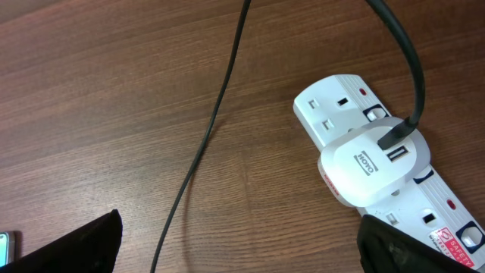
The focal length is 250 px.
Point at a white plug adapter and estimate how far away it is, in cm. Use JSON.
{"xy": [366, 171], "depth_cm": 16.3}
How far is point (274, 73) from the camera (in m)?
0.258
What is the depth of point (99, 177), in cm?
26.5
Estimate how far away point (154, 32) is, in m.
0.304
